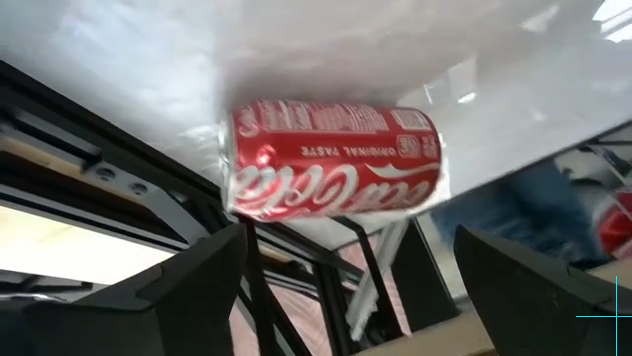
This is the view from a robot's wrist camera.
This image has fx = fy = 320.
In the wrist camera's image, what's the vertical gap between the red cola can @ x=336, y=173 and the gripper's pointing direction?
0.3 cm up
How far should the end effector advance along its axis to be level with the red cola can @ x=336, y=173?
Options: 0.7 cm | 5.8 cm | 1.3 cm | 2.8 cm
5.8 cm
